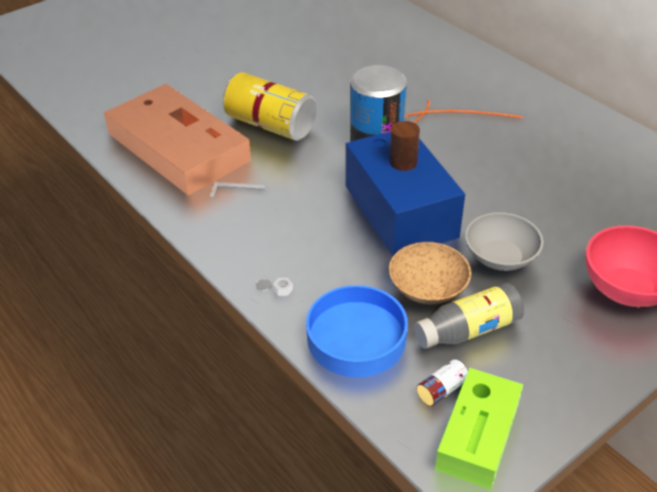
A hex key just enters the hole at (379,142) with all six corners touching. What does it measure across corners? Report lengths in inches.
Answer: 0.7
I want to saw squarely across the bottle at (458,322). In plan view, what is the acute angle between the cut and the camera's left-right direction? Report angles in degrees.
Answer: 66
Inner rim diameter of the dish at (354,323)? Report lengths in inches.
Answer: 4.1
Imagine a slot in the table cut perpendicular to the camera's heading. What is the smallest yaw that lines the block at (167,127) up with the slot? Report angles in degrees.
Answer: 47
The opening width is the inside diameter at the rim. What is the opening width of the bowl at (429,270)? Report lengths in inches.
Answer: 3.5
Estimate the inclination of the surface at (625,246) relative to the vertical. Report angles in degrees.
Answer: 32
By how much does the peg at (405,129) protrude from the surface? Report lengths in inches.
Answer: 2.0
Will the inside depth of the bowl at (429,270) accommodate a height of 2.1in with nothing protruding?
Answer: no
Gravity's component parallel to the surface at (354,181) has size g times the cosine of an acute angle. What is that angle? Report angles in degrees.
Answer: 0
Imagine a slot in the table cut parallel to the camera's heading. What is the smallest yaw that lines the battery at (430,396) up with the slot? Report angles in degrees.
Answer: 52
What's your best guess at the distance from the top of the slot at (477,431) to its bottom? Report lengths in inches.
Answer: 0.3
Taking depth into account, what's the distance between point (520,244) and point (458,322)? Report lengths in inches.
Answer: 7.0
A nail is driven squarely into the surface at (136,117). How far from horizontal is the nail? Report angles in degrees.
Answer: 90
